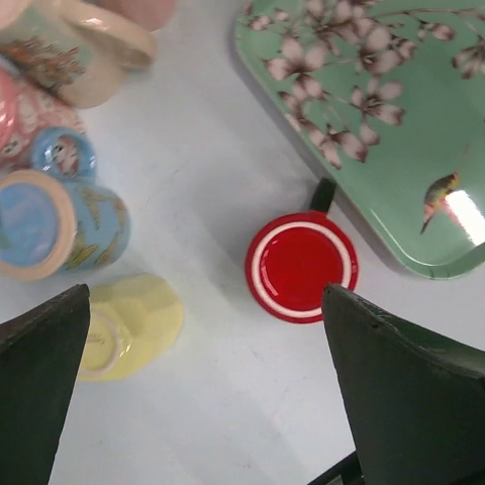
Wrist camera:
**Sweeping the yellow mug at column 133, row 325 farther from the red mug at column 301, row 266: fingers go on which side of the yellow mug at column 133, row 325, right or left, in the camera view?**
right

**Suppose the image were accidentally flipped horizontally. Would the red mug at column 301, row 266 then show up to the right or left of the yellow mug at column 133, row 325?**
left

